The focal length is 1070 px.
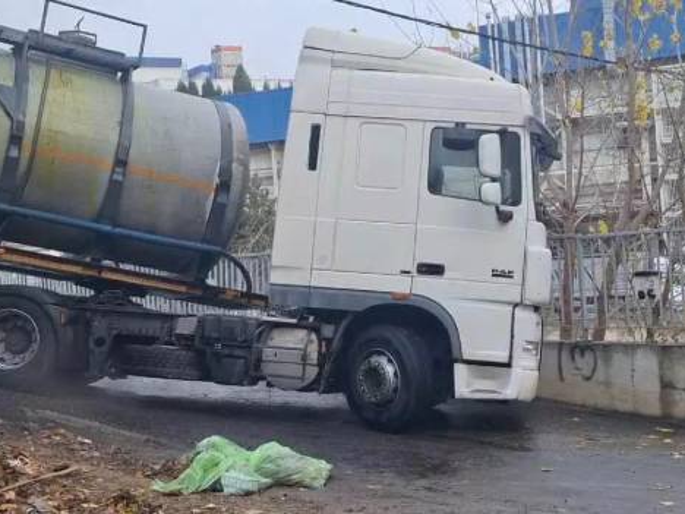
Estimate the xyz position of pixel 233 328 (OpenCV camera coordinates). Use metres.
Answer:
(-1.06, 0.70, 10.39)

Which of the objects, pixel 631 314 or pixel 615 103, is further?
pixel 615 103

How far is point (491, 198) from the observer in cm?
946

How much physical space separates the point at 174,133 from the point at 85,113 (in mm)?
887

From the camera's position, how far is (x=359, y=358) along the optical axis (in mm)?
9905

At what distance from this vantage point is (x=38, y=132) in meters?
9.81

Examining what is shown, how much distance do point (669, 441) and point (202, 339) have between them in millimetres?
4474

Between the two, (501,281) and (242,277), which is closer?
(501,281)

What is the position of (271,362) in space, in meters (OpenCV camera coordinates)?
(-0.67, 0.99, 10.10)

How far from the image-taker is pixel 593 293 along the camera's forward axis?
462 inches

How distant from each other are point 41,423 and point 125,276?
231 cm

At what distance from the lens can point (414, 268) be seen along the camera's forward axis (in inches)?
382

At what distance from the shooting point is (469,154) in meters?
9.75

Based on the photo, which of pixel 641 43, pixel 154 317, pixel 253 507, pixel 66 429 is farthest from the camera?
pixel 641 43

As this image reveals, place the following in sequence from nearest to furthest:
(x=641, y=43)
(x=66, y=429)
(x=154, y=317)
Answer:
(x=66, y=429), (x=154, y=317), (x=641, y=43)

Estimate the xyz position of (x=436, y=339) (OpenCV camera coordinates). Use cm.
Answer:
(87, 75, 991)

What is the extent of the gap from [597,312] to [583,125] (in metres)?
2.94

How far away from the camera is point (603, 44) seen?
13.1 metres

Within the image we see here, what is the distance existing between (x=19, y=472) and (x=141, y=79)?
230 inches

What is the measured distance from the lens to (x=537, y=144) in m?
10.1

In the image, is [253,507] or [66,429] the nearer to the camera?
[253,507]

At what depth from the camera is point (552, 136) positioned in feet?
33.3

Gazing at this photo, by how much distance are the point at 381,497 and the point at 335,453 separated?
184 centimetres
